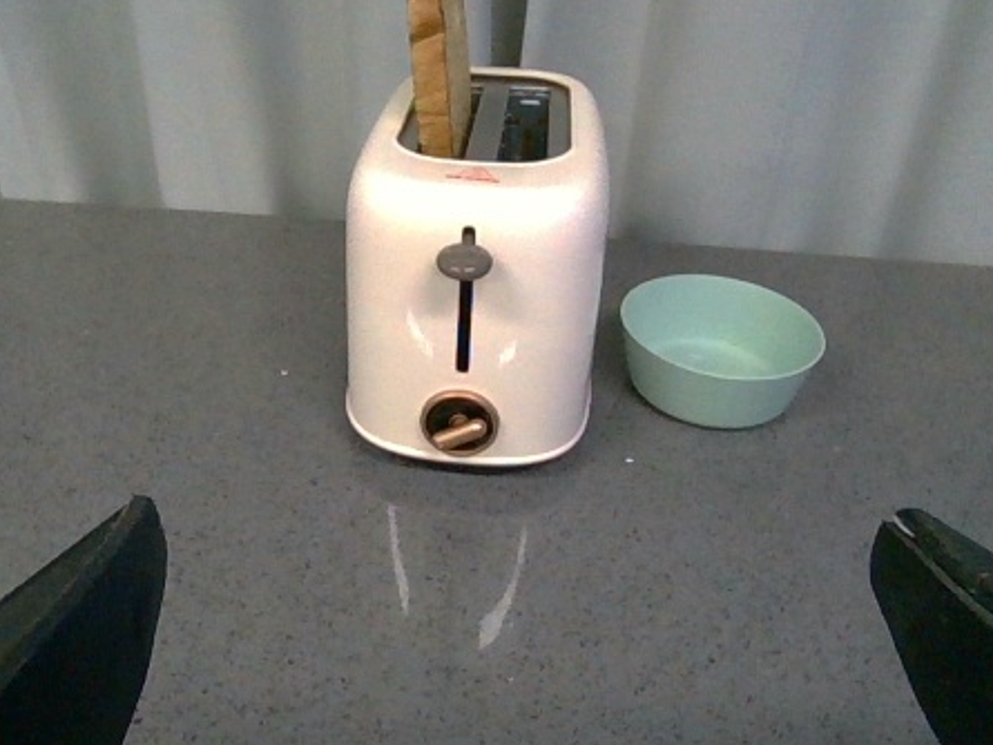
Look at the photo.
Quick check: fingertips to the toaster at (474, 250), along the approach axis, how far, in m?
0.273

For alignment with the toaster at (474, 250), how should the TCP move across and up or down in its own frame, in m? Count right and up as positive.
(0.010, -0.085)

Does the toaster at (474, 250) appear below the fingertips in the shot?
no

